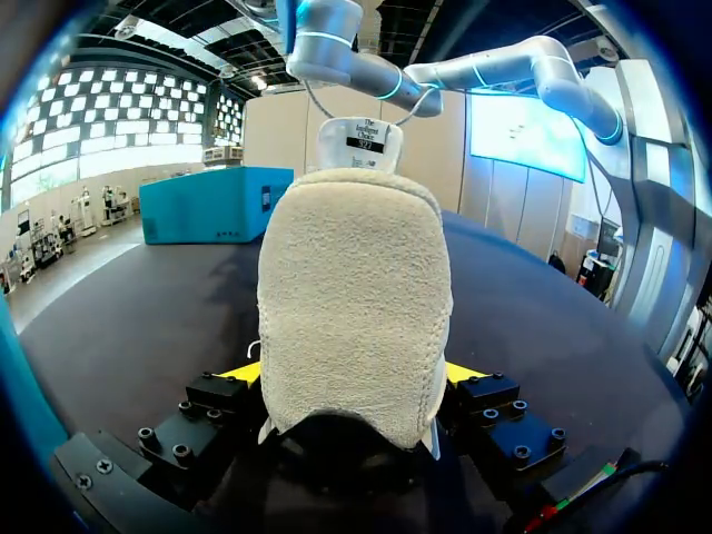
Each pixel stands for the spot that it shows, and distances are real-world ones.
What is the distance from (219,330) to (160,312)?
8.9cm

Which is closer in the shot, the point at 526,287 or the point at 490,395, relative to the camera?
the point at 490,395

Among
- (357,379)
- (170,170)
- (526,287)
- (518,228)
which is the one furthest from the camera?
(170,170)

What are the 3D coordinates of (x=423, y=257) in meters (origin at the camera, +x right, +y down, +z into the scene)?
(0.020, -0.004, 0.067)

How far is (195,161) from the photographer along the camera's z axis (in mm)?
4213

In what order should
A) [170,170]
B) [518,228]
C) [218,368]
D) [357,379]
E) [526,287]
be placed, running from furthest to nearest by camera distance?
[170,170]
[518,228]
[526,287]
[218,368]
[357,379]

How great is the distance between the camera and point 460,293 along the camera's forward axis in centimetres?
26.5

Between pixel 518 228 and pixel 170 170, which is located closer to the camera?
pixel 518 228

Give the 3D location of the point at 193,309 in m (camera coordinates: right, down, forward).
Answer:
(-0.165, 0.038, 0.198)

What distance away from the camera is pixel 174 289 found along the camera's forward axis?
9.05 inches

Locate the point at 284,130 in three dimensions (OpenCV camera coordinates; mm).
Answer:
(-768, -1555, 2161)

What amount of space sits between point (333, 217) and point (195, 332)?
0.182 m

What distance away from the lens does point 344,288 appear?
67 mm

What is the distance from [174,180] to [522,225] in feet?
9.135

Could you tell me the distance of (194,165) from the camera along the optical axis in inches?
162.31

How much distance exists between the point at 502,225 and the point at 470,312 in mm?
2433

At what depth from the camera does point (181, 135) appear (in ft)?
12.390

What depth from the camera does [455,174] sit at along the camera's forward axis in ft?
6.346

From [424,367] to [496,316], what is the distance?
7.96 inches

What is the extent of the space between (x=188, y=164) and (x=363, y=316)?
606.3 centimetres

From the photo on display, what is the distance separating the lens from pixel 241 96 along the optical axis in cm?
450.7

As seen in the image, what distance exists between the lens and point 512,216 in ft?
6.690
